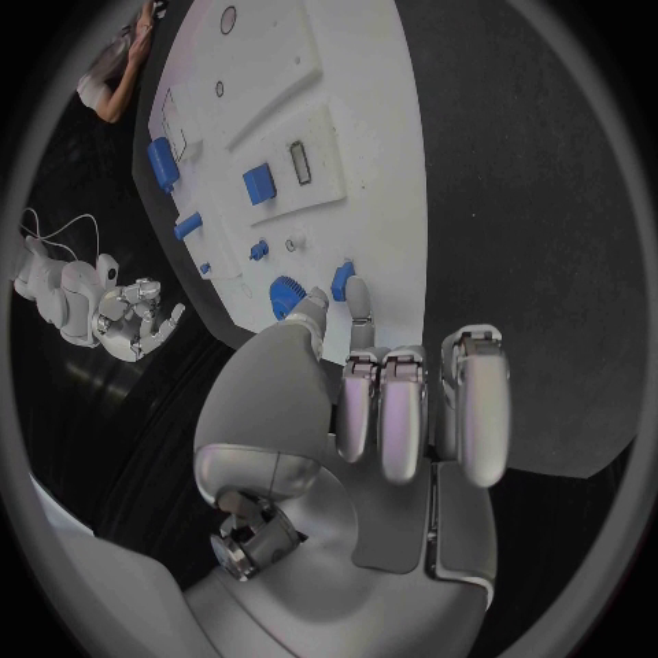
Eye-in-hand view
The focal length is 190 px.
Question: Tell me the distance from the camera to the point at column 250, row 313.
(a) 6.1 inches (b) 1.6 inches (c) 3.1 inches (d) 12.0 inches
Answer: d

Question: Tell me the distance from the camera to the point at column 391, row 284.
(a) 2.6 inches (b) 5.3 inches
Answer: b

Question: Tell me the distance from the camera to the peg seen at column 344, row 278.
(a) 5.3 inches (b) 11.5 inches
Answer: a

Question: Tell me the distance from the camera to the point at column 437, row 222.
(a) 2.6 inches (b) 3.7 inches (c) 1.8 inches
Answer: b

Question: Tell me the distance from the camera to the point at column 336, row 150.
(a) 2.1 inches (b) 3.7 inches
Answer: b

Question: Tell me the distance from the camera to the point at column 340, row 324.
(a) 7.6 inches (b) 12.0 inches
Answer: a

